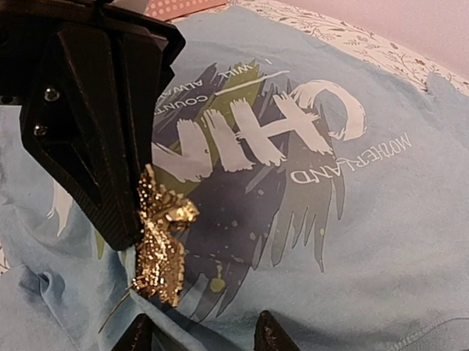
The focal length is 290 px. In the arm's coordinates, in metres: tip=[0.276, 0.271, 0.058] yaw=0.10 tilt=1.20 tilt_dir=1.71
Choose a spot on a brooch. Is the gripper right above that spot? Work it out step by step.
Brooch: at (159, 237)
Where the gripper would land: (203, 324)
Error right in the picture ≈ -0.007 m
Error up in the picture ≈ 0.016 m
Picture right, in the arm's axes = (cos(yaw), sin(yaw)) = (cos(0.10), sin(0.10)) = (0.995, 0.100)
Picture up, in the arm's axes = (-sin(yaw), cos(yaw)) = (-0.100, 0.995)
Move = error right * picture right + error up * picture up = -0.007 * (0.995, 0.100) + 0.016 * (-0.100, 0.995) = (-0.009, 0.015) m
Goal = tip + move = (0.276, 0.271) + (-0.009, 0.015) = (0.267, 0.286) m
Length of the move = sqrt((-0.009)^2 + 0.015^2) = 0.017 m
Lined up (within 0.02 m)? 0.017 < 0.02, so yes
